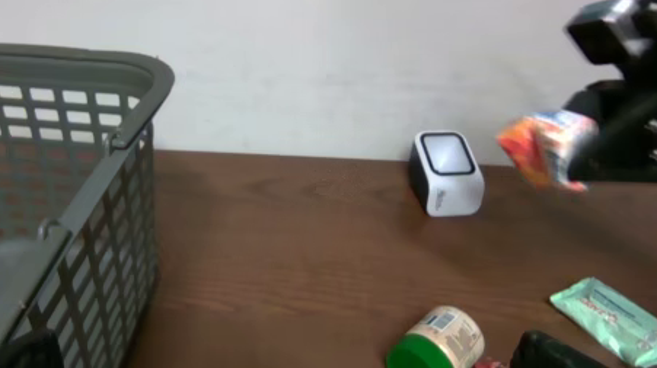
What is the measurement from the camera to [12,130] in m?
0.482

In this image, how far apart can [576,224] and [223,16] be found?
2.043 feet

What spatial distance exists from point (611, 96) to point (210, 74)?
1.821 feet

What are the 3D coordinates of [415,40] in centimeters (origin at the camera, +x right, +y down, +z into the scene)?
(13.0, -21.9, 73.7)

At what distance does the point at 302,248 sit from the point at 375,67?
0.310 m

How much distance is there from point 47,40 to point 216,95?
269mm

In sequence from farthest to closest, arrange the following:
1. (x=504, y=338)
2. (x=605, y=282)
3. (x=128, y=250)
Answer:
(x=605, y=282)
(x=504, y=338)
(x=128, y=250)

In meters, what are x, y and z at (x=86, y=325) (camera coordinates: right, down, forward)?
(-0.182, 0.106, 0.337)

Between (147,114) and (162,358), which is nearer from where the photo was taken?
(147,114)

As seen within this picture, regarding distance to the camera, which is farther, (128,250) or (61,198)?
(61,198)

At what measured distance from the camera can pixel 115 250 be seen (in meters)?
0.372

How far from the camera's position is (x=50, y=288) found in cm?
27.0

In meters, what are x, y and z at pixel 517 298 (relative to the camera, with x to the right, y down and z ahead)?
(0.239, 0.147, 0.625)

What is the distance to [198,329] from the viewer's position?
52.7 cm

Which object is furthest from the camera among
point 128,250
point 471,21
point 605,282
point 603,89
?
point 471,21

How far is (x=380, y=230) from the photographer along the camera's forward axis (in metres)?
0.704

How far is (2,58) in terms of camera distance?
1.356 ft

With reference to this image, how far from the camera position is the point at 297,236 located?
675 millimetres

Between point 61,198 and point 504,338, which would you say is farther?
point 504,338

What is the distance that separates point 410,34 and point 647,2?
0.401 meters

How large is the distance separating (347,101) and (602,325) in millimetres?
467

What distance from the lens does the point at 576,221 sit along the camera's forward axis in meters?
0.770

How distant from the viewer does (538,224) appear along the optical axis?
0.753 metres
